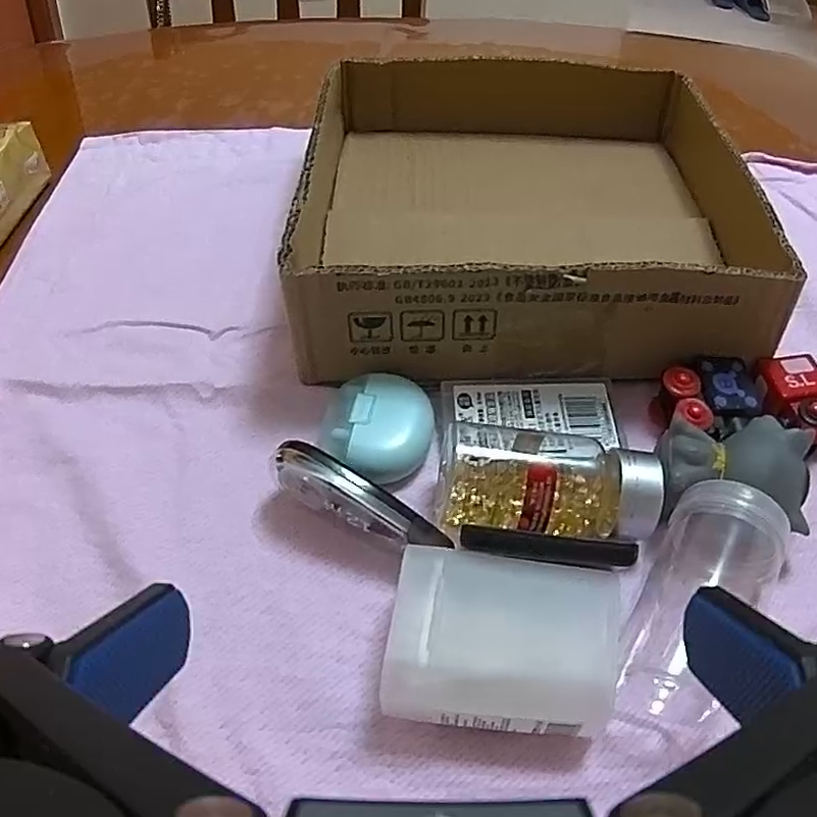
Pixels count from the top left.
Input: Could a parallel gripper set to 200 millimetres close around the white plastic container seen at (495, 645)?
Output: Yes
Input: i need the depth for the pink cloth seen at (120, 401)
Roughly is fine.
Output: Approximately 37 centimetres
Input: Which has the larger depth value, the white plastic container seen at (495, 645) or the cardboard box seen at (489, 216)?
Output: The cardboard box
